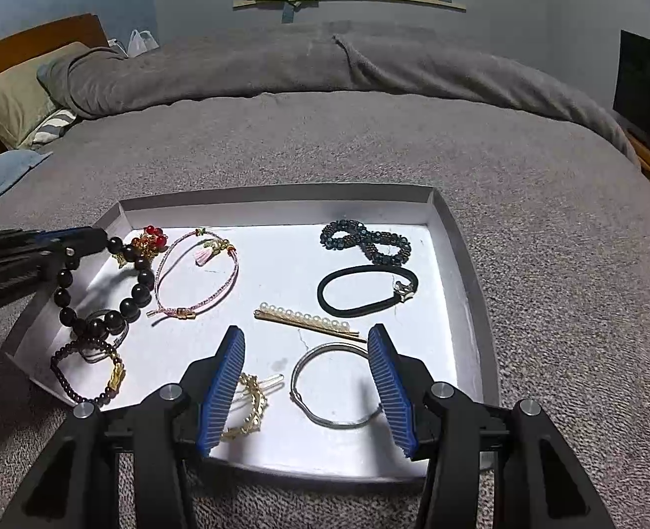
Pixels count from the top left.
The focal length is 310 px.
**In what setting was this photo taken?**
The photo shows a bed with a grey cover in what appears to be a bedroom.

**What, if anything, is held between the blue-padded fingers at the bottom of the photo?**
Nothing

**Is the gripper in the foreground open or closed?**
Open

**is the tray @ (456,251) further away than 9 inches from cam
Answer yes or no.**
No

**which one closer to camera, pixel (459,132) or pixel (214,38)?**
pixel (459,132)

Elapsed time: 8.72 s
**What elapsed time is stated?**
8.72 s

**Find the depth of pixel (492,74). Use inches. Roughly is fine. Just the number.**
20

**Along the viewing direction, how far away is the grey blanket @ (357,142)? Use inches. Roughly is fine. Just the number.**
14

